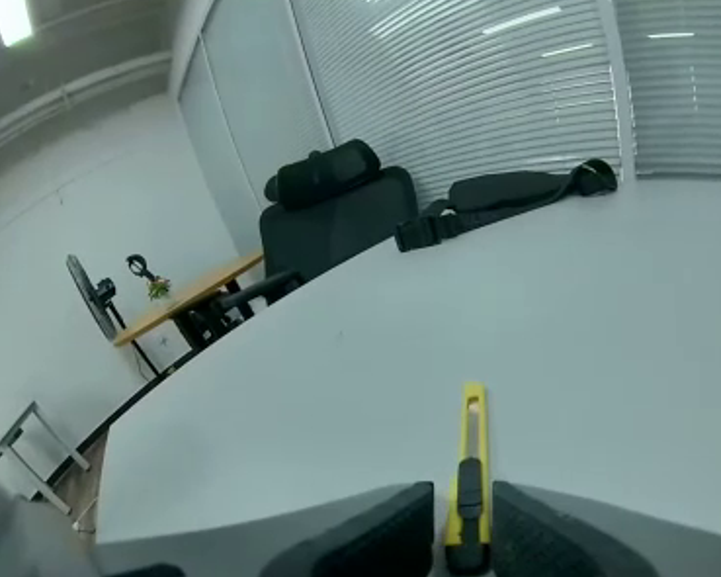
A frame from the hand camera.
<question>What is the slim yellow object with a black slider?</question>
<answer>It is a utility knife.</answer>
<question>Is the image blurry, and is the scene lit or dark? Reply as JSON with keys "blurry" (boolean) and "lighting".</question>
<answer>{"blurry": true, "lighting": "lit"}</answer>
<question>Camera-to-knife at (469,443) range? [centimeters] Digits only.</question>
<answer>12</answer>
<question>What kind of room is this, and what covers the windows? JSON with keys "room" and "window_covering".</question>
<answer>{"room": "office", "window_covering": "blinds"}</answer>
